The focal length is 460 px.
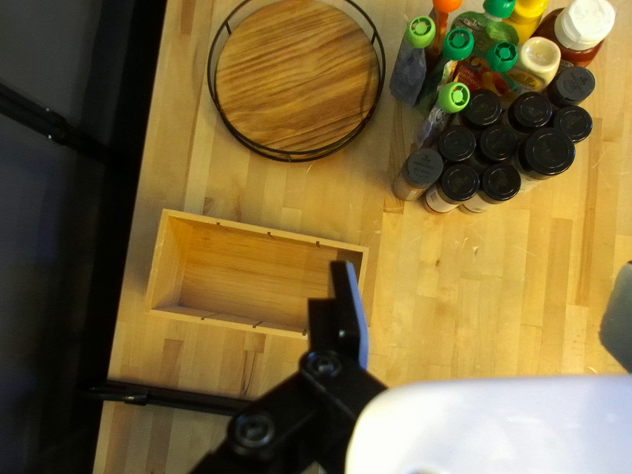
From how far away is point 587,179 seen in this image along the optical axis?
0.648 m

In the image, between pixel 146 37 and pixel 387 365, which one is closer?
pixel 387 365

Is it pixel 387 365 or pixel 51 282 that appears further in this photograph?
pixel 51 282

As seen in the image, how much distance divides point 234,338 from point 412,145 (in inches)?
14.41

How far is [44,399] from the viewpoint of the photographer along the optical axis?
0.705m

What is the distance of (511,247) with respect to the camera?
63.9cm

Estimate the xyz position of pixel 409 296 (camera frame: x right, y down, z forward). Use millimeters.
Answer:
(126, 81, 634)

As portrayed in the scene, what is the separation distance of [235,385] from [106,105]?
0.574 m

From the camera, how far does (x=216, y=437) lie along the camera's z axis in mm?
619

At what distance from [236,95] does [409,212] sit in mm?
291

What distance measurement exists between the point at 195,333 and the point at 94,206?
35.4cm

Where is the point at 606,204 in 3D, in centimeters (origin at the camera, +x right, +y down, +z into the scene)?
(39.1, -4.3, 64.5)

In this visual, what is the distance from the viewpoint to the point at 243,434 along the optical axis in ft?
0.302

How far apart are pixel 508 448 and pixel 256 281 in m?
0.574

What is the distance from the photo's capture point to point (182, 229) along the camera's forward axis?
586 millimetres

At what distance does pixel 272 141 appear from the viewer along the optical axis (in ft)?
2.086

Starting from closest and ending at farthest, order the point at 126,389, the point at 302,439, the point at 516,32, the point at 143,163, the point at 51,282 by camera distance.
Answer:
1. the point at 302,439
2. the point at 516,32
3. the point at 126,389
4. the point at 143,163
5. the point at 51,282

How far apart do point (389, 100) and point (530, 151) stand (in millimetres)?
214

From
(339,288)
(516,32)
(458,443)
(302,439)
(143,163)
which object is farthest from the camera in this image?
(143,163)

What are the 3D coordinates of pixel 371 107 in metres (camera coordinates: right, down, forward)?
(0.076, -0.178, 0.640)

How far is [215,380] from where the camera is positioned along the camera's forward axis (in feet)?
2.050

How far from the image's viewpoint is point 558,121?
1.801 ft
